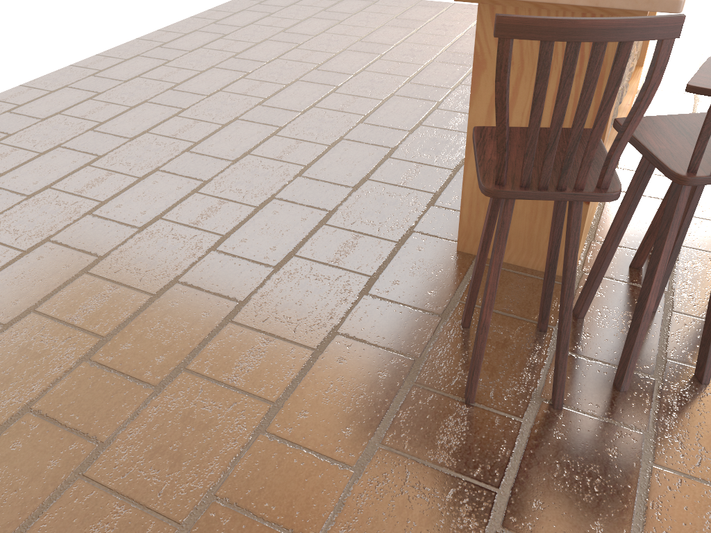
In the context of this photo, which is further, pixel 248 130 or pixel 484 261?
pixel 248 130

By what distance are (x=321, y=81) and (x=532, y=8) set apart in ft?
9.24

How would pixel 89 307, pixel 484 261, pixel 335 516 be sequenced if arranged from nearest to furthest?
pixel 335 516 < pixel 484 261 < pixel 89 307

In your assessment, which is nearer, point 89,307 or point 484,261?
point 484,261

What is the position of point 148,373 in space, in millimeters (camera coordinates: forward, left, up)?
(2340, 788, -405)

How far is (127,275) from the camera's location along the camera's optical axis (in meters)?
2.84

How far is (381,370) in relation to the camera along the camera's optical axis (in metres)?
2.32

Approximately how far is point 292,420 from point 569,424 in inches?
37.2

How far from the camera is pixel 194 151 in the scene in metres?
3.87

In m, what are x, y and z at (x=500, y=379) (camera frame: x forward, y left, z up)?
(2.27, -0.54, -0.42)

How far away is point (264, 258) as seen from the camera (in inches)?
115

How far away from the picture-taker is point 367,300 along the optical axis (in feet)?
8.70

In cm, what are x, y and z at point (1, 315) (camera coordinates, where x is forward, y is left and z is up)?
(264, 152, -21)

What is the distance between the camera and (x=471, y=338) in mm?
2444

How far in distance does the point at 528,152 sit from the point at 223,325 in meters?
1.47

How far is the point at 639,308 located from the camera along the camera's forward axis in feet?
6.77

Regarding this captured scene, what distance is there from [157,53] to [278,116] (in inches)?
75.6

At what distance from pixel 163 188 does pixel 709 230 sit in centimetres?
288

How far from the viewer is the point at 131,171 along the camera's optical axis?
3.68 meters

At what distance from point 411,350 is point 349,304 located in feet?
1.24

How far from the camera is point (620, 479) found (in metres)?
1.92

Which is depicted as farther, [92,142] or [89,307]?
[92,142]

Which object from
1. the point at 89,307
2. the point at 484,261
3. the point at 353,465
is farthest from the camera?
the point at 89,307
